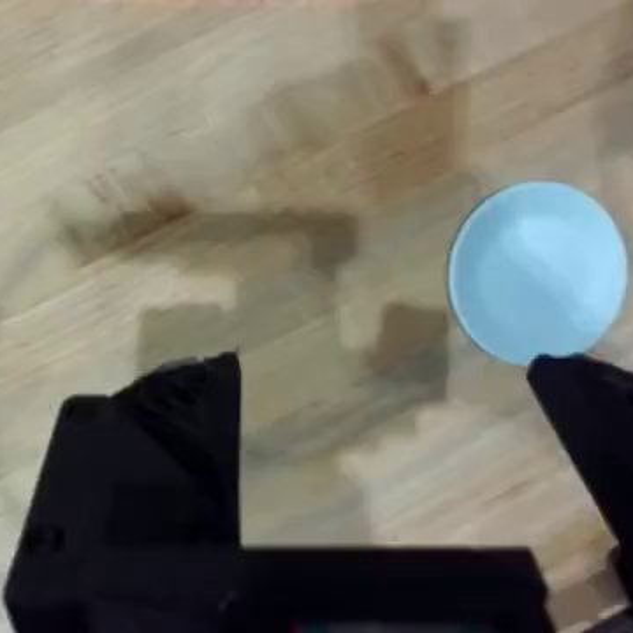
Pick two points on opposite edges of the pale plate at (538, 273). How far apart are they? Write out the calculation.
Actual size: about 11.6 cm
Edge pixels: (447, 290), (626, 252)
Apparent size = sqrt((626 - 447)^2 + (290 - 252)^2) = 183 px
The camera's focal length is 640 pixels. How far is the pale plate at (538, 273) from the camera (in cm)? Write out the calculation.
Depth = focal length * actual size / apparent size = 640 * 11.6 / 183 = 40.6 cm
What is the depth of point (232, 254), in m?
0.389
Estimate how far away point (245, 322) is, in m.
0.392
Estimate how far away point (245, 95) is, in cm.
38.4
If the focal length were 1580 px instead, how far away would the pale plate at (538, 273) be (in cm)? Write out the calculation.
Depth = focal length * actual size / apparent size = 1580 * 11.6 / 183 = 100.2 cm
